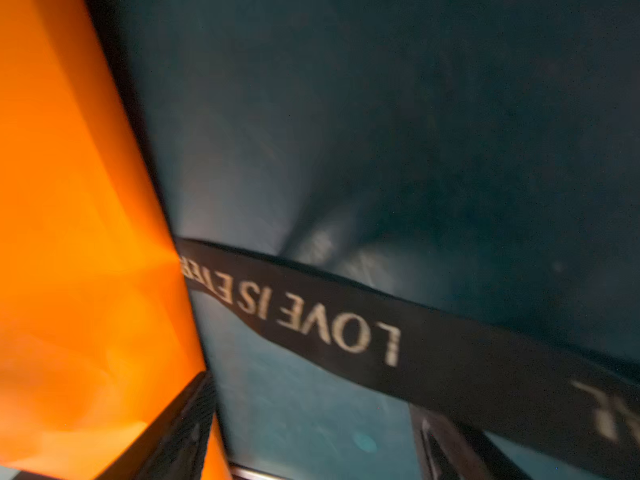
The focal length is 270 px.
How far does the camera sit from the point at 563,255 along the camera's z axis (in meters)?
0.065

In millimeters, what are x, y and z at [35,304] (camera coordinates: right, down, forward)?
(-96, 20, 87)

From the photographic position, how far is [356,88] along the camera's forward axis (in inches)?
2.47

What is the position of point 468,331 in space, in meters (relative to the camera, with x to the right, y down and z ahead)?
(0.043, 0.025, 0.080)

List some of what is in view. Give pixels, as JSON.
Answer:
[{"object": "black printed ribbon", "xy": [330, 324]}]

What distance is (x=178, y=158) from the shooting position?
0.287ft

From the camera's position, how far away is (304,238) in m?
0.086

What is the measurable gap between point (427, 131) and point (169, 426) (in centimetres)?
9.2

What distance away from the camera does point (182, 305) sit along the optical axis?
0.115 metres

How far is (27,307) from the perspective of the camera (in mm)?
86

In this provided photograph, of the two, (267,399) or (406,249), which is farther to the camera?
(267,399)

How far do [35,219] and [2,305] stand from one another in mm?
33

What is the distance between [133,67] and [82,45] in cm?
1.2

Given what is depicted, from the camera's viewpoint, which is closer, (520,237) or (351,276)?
(520,237)

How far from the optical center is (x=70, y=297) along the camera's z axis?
0.295 ft

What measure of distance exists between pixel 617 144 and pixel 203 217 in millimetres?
108

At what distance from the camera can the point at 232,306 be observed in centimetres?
9.7

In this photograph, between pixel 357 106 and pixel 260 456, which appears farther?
pixel 260 456
